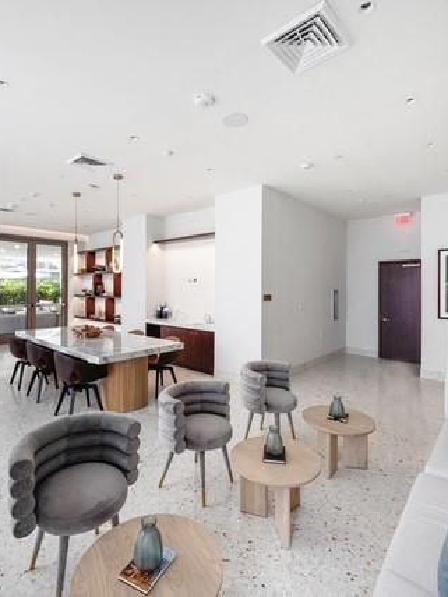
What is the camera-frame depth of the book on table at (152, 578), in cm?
121.3
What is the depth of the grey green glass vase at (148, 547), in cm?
123.8
